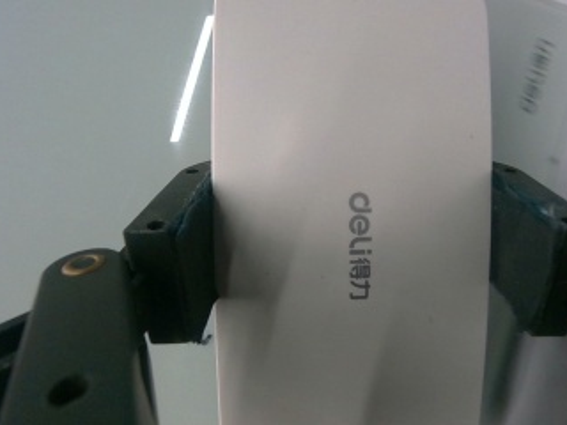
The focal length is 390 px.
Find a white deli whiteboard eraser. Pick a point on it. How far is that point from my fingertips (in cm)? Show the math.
Where the fingertips would meet: pixel (344, 196), depth ≈ 10.8 cm
White deli whiteboard eraser: pixel (351, 151), depth ≈ 8.5 cm
Ahead = object depth − fingertip depth = 8.5 − 10.8 = -2.3 cm
Right of the fingertips ≈ 0.1 cm
Down from the fingertips ≈ -0.9 cm
Straight-line distance = √(ahead² + right² + down²) = √((-2.3)² + 0.1² + (-0.9)²) = 2.5 cm
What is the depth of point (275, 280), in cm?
8.7
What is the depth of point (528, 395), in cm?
11.5
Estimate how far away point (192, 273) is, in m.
0.074
